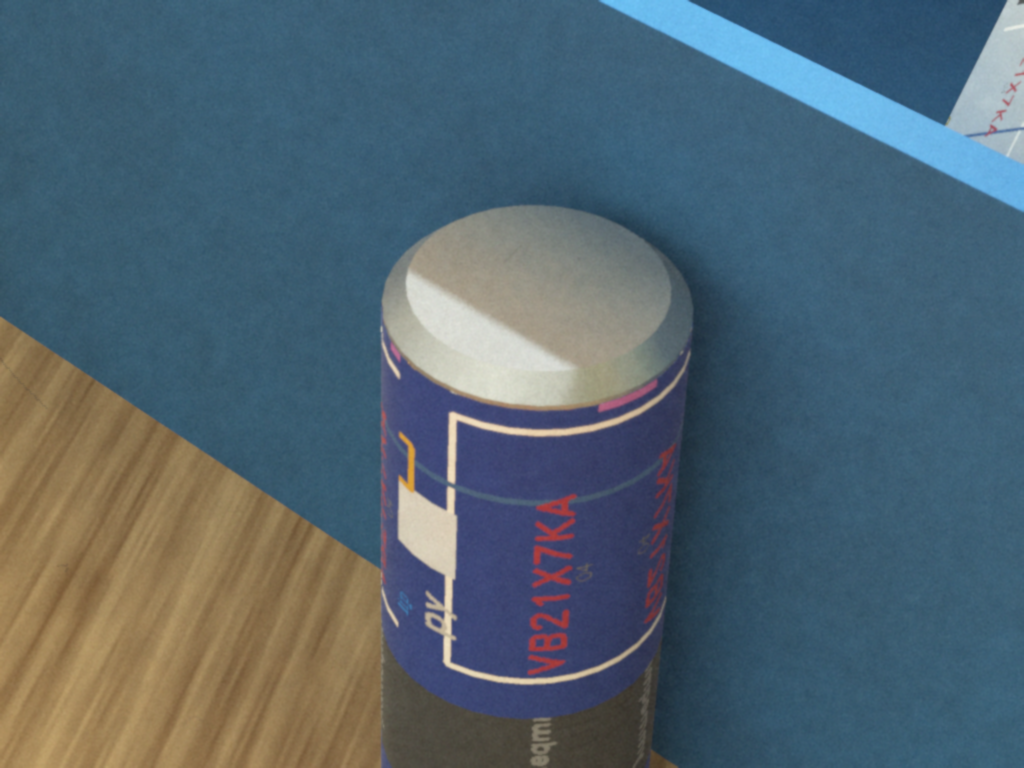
**Determine whether pixel (208,238) is positioned farther from the camera than the can at (527,490).**
yes

**What distance is pixel (476,246) from the camera at? Give it in cm.**
46.7

**Depth to pixel (191,705), please. Give it in cm.**
56.4

**what is distance between pixel (191,705) and the can at (527,490)
Give it in cm.**
13.9

**I'm trying to tell which is farther from the camera, pixel (335,453) or pixel (526,423).**
pixel (335,453)

